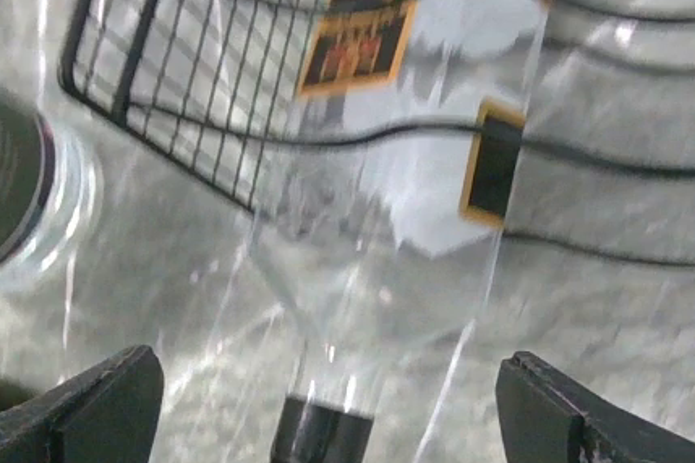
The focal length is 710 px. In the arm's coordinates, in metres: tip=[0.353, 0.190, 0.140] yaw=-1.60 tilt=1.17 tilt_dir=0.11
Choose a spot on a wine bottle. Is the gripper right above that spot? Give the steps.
Wine bottle: at (396, 140)
Where the gripper would land: (453, 418)
Offset right in the picture ≈ 0.001 m
Offset up in the picture ≈ 0.078 m
Picture right, in the arm's axes = (cos(yaw), sin(yaw)) = (cos(-1.60), sin(-1.60)) = (-0.029, -1.000)
Picture up, in the arm's axes = (-sin(yaw), cos(yaw)) = (1.000, -0.029)
Move = offset right × picture right + offset up × picture up = 0.001 × (-0.029, -1.000) + 0.078 × (1.000, -0.029) = (0.078, -0.003) m
Goal = tip + move = (0.353, 0.190) + (0.078, -0.003) = (0.431, 0.187) m
Distance to move = √(0.078² + (-0.003)²) = 0.078 m
Lined up (within 0.02 m)? 0.078 ≥ 0.02, so no
